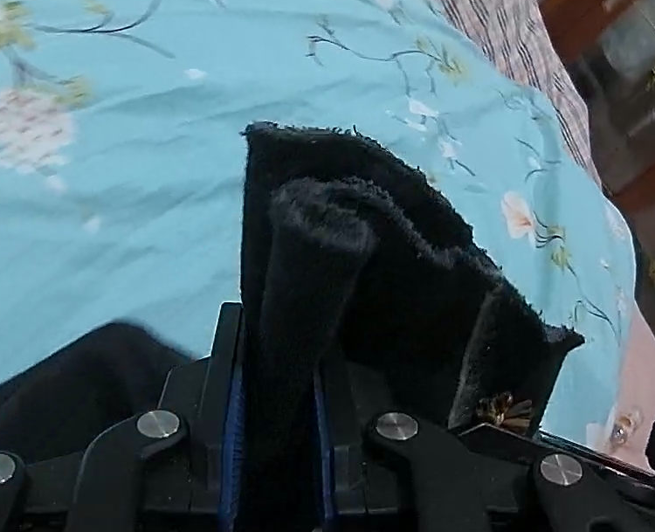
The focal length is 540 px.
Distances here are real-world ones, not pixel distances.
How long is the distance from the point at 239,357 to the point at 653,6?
2223 mm

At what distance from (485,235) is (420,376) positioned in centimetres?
31.0

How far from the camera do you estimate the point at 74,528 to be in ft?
0.19

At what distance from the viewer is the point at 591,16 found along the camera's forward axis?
164.8cm

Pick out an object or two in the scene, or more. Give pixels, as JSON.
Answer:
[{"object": "black pants", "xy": [375, 269]}]

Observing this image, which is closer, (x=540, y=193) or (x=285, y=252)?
(x=285, y=252)

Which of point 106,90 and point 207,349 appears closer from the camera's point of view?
point 207,349

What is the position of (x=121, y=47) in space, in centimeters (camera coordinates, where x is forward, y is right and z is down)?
(27.2, -11.6, -12.2)

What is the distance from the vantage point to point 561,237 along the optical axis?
0.46 metres

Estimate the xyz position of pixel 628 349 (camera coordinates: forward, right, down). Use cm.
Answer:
(46.4, 29.2, 9.1)

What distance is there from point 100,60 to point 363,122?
0.624 feet

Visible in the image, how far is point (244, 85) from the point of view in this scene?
318 millimetres

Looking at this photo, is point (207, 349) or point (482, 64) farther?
point (482, 64)

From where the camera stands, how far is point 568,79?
59.58 inches

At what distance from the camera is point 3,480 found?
6.3 centimetres

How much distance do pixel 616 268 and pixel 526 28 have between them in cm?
115.8

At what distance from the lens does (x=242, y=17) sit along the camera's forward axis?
1.142ft

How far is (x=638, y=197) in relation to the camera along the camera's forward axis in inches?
76.96
